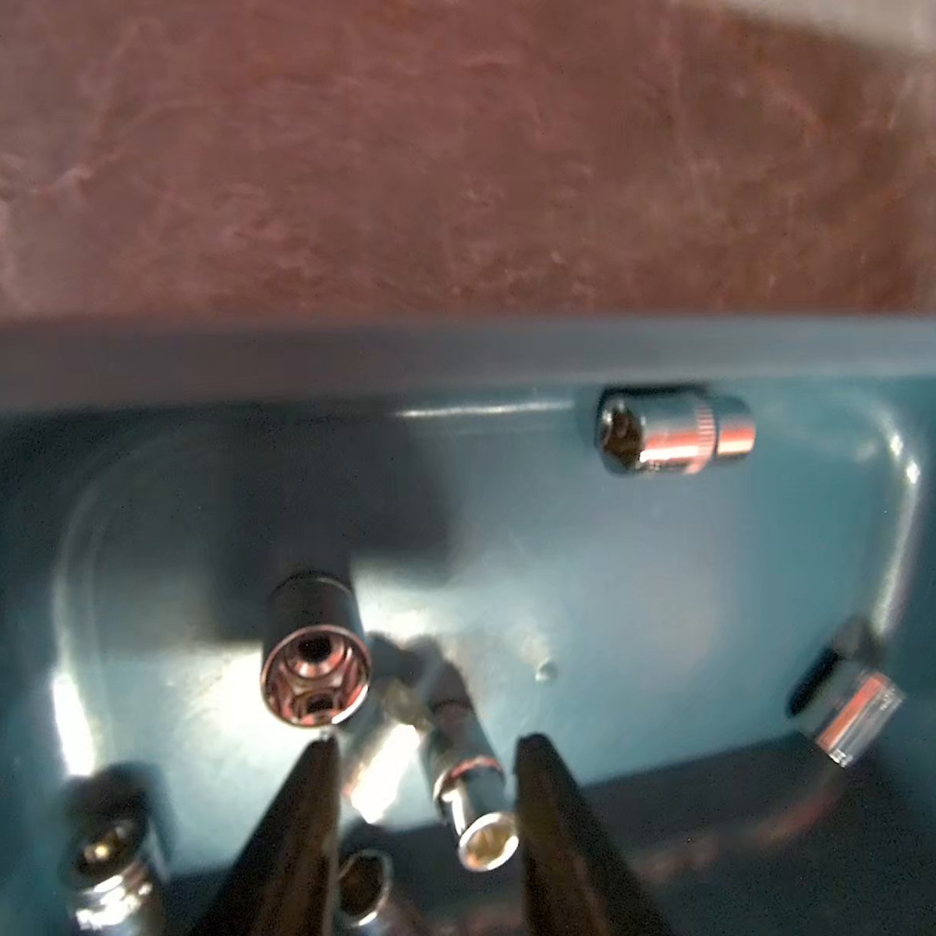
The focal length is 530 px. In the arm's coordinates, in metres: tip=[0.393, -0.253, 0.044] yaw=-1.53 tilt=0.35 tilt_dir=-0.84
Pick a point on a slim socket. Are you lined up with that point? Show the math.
Slim socket: pixel (474, 803)
Going straight down, the gripper lands at: (394, 669)
Gap right in the image: about 0.010 m
Gap up in the image: about -0.014 m
Image right, in the arm's axes = (cos(yaw), sin(yaw)) = (cos(-1.53), sin(-1.53)) = (0.041, -0.999)
Image up, in the arm's axes = (-sin(yaw), cos(yaw)) = (0.999, 0.041)
Move = gap right * image right + gap up * image up = 0.010 * (0.041, -0.999) + (-0.014) * (0.999, 0.041) = (-0.014, -0.011) m
New position = tip + move = (0.393, -0.253) + (-0.014, -0.011) = (0.379, -0.264) m
Distance to move = sqrt((-0.014)^2 + (-0.011)^2) = 0.018 m
Lined up (within 0.02 m)? 0.018 < 0.02, so yes
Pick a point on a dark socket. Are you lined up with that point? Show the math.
Dark socket: pixel (316, 656)
Going straight down, the gripper lands at: (394, 669)
Gap right in the image: about -0.018 m
Gap up in the image: about 0.018 m
Image right, in the arm's axes = (cos(yaw), sin(yaw)) = (cos(-1.53), sin(-1.53)) = (0.041, -0.999)
Image up, in the arm's axes = (-sin(yaw), cos(yaw)) = (0.999, 0.041)
Move = gap right * image right + gap up * image up = -0.018 * (0.041, -0.999) + 0.018 * (0.999, 0.041) = (0.017, 0.019) m
New position = tip + move = (0.393, -0.253) + (0.017, 0.019) = (0.410, -0.234) m
Distance to move = sqrt(0.017^2 + 0.019^2) = 0.025 m
Lined up (within 0.02 m)? 0.025 >= 0.02, so no
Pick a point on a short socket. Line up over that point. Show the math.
Short socket: pixel (677, 429)
Going straight down, the gripper lands at: (394, 669)
Gap right in the image: about 0.057 m
Gap up in the image: about 0.052 m
Image right, in the arm's axes = (cos(yaw), sin(yaw)) = (cos(-1.53), sin(-1.53)) = (0.041, -0.999)
Image up, in the arm's axes = (-sin(yaw), cos(yaw)) = (0.999, 0.041)
Move = gap right * image right + gap up * image up = 0.057 * (0.041, -0.999) + 0.052 * (0.999, 0.041) = (0.054, -0.055) m
New position = tip + move = (0.393, -0.253) + (0.054, -0.055) = (0.447, -0.308) m
Distance to move = sqrt(0.054^2 + (-0.055)^2) = 0.077 m
Lined up to begin with (within 0.02 m)? 0.077 >= 0.02, so no
